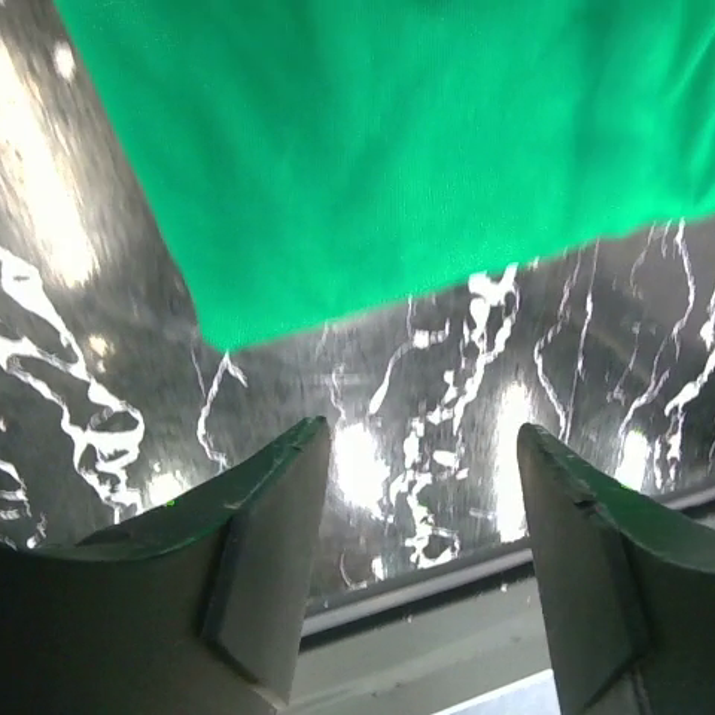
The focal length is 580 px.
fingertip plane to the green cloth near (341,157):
7.1 centimeters.
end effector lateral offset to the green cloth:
2.4 centimeters left.
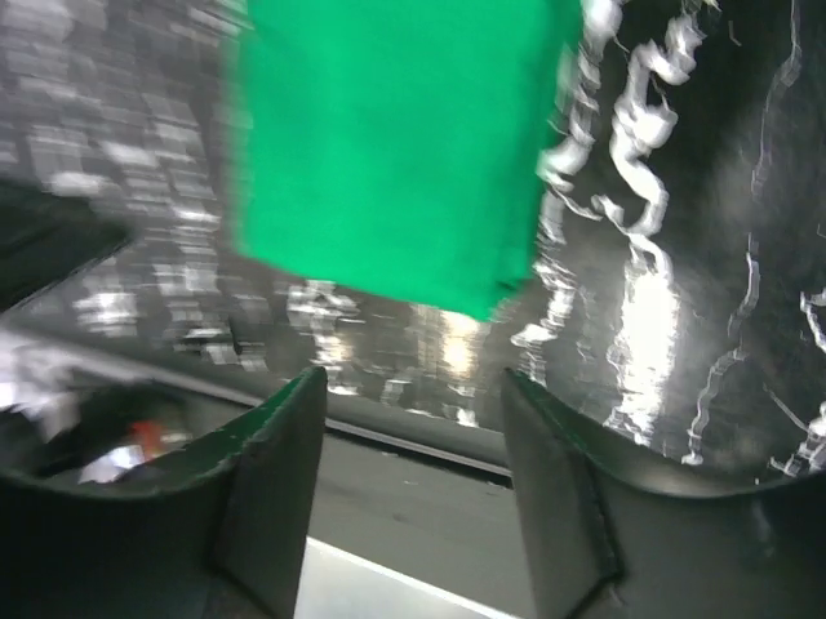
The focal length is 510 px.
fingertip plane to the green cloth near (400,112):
16.7 centimeters.
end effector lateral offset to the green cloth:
0.7 centimeters left.
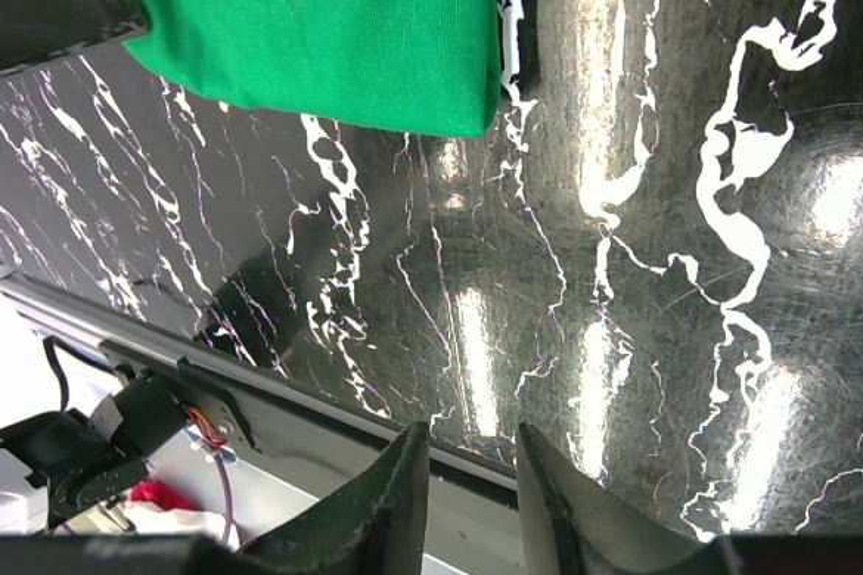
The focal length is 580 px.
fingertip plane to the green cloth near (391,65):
10.3 centimeters.
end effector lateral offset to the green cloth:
2.5 centimeters left.
